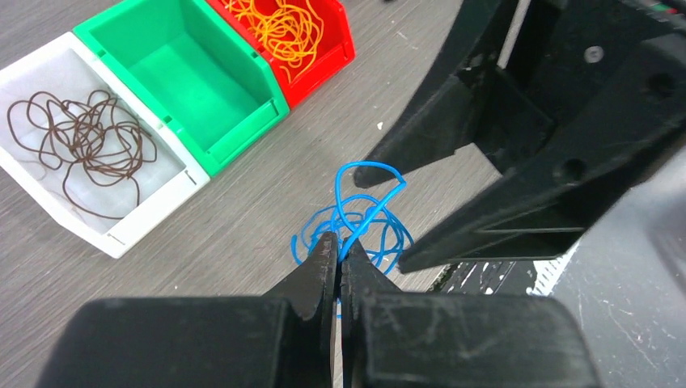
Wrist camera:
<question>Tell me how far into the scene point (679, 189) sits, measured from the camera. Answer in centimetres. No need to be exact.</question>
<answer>59 cm</answer>
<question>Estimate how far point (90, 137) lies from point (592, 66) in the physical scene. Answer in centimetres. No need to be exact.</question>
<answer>45 cm</answer>
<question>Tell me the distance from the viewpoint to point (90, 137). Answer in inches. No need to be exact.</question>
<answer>15 in</answer>
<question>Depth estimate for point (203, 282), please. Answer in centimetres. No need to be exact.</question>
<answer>38 cm</answer>
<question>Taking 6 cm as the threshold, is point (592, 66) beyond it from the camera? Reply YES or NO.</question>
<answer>YES</answer>
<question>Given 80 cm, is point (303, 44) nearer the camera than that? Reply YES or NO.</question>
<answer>YES</answer>
